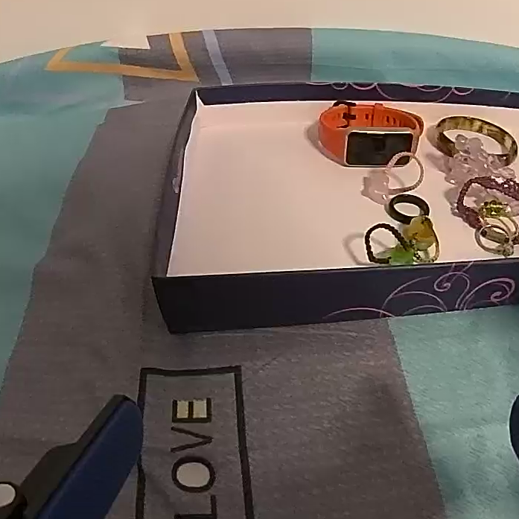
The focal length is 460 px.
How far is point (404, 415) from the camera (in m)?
0.160
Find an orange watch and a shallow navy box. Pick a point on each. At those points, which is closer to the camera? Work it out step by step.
Orange watch: at (360, 135), depth ≈ 25.9 cm
Shallow navy box: at (260, 225), depth ≈ 22.9 cm
Compare the depths: 22.9 < 25.9
Answer: shallow navy box
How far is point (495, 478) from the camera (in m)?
0.142
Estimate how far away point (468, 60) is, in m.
0.378
